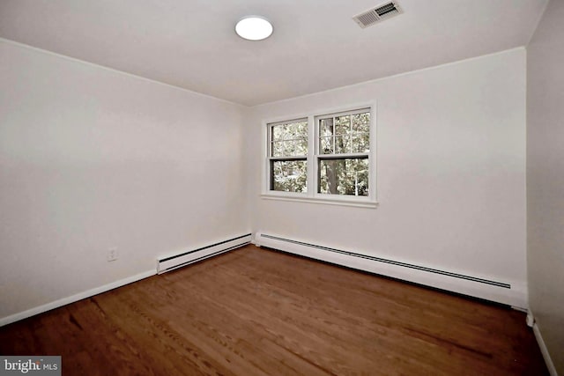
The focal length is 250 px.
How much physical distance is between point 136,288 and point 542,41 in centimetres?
434

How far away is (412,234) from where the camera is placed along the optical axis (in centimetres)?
293

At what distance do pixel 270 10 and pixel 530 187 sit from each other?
8.55 feet

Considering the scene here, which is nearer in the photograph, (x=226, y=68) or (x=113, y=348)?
(x=113, y=348)

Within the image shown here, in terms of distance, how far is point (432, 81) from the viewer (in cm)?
276

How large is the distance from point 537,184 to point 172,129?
3844 millimetres

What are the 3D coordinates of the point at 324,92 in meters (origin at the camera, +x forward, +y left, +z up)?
(3.59, -0.62, 1.38)

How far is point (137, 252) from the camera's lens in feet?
9.89

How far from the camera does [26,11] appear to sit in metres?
1.76

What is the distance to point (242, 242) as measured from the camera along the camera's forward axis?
4.37 metres

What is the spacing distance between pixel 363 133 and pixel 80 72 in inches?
130

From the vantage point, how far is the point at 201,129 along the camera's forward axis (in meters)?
3.70

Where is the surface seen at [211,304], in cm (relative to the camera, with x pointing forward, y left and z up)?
(249, 70, -117)

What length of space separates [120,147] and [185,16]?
1.72 m

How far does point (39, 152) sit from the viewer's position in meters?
2.30

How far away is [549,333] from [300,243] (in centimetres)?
263

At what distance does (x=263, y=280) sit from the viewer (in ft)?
9.93

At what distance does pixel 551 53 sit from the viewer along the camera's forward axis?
1686mm

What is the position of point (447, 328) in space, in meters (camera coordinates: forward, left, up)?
(2.08, -1.39, -1.19)

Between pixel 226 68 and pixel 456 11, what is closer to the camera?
pixel 456 11

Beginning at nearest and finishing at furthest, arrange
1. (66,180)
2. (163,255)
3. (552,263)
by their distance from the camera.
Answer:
1. (552,263)
2. (66,180)
3. (163,255)

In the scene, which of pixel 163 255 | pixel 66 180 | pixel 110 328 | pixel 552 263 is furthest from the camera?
pixel 163 255

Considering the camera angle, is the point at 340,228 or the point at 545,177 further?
the point at 340,228
